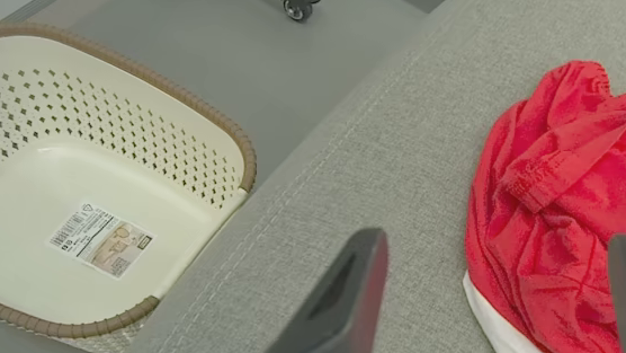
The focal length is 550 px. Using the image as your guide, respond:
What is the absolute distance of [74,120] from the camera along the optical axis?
68.7 centimetres

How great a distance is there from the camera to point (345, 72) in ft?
2.636

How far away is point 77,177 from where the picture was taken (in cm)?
68.5

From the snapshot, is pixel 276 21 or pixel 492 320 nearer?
pixel 492 320

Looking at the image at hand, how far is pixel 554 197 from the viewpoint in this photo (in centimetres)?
23.9

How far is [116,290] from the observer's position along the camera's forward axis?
623 mm

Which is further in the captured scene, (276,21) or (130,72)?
(276,21)

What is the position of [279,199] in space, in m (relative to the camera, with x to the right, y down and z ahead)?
(-0.017, 0.012, 0.311)

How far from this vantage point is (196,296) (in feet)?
0.931

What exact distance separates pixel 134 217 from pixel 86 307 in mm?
106

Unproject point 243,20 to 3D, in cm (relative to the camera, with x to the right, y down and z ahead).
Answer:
(-9.1, -21.6, 83.7)

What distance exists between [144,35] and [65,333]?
465 millimetres

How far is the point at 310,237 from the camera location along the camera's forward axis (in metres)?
0.291

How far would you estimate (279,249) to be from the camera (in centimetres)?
29.0

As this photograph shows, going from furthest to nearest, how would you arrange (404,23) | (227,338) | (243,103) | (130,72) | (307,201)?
(404,23) > (243,103) > (130,72) > (307,201) > (227,338)

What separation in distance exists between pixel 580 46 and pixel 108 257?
0.512 metres

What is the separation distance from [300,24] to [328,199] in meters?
0.584

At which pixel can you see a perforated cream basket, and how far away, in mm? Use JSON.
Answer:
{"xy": [125, 129], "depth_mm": 656}
